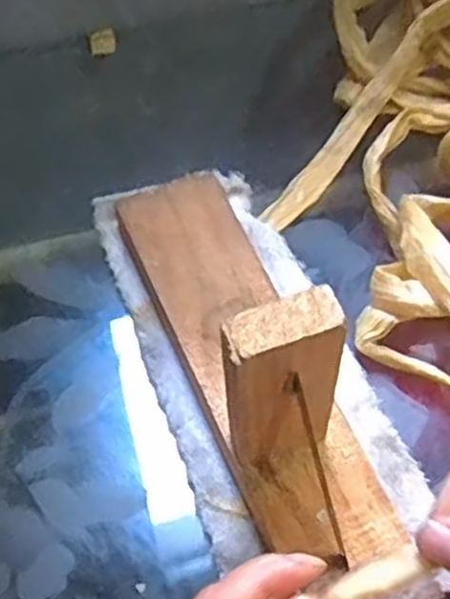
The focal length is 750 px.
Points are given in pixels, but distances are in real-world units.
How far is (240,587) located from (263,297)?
0.595 feet

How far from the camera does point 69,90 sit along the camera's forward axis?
0.574 metres

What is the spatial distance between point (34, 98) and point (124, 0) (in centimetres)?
9.5

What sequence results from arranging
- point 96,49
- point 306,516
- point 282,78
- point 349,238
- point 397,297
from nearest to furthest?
point 306,516 < point 397,297 < point 349,238 < point 96,49 < point 282,78

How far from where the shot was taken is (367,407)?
0.379 m

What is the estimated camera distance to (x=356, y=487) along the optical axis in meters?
0.337

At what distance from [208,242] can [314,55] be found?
0.813 feet

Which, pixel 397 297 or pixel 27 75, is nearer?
pixel 397 297

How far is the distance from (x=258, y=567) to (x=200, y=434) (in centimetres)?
12.6

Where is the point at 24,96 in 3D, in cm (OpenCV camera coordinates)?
(-14.1, -13.9, 57.0)

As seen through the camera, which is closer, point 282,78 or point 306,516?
point 306,516

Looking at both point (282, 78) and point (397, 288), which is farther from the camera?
point (282, 78)

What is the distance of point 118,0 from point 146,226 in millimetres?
191

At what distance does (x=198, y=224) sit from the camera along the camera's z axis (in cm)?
42.2

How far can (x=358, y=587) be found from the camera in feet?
0.842

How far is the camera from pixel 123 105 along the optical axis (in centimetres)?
59.8

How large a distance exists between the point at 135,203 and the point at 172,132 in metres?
0.210

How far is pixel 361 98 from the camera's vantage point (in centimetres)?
48.8

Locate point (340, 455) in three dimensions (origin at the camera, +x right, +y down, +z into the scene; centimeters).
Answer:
(5.4, 7.3, 34.4)

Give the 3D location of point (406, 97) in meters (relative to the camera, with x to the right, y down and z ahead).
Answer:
(0.116, -0.125, 0.507)

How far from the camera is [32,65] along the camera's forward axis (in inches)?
21.86

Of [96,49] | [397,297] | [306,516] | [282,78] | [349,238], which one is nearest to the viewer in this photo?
[306,516]

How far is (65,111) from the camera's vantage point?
0.584 meters
